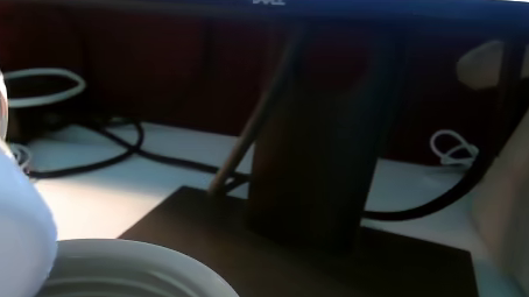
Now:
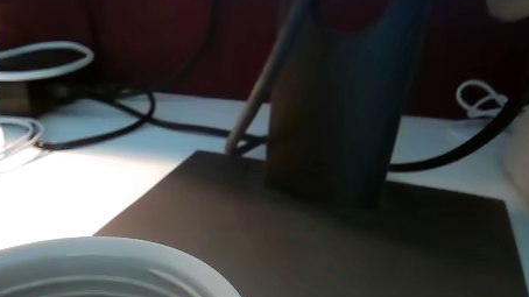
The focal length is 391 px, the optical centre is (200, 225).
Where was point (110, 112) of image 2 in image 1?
[98, 140]
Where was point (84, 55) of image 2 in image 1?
[76, 84]
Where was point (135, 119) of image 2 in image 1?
[123, 149]
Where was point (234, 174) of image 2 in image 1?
[217, 213]
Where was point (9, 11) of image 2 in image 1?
[5, 35]
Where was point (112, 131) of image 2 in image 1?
[100, 160]
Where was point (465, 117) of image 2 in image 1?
[438, 163]
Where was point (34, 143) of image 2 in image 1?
[22, 170]
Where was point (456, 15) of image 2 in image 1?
[431, 70]
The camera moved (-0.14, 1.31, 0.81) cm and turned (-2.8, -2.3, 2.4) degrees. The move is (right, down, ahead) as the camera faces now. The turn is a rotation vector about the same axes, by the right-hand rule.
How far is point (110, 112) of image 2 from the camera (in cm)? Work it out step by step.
Same point in image 1: (98, 140)
Lens distortion: small
Without the rotation = (98, 140) rotated by (2.8, 2.3, -2.4) degrees = (110, 125)
Parallax in y = 125 - 112 = 13 px
Pixels from centre = 125 - 225 = -100 px
Depth = (focal length * move down - pixels from centre * move ahead) / parallax = (391 * 1.31 - (-100) * 0.81) / 13 = (512.21 - (-81)) / 13 = 593.21 / 13 = 45.6 cm
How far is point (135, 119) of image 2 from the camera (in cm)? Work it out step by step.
Same point in image 1: (123, 149)
Lens distortion: small
Without the rotation = (123, 149) rotated by (2.8, 2.3, -2.4) degrees = (135, 133)
Parallax in y = 133 - 119 = 14 px
Pixels from centre = 133 - 225 = -92 px
Depth = (focal length * move down - pixels from centre * move ahead) / parallax = (391 * 1.31 - (-92) * 0.81) / 14 = (512.21 - (-74.52)) / 14 = 586.73 / 14 = 41.9 cm
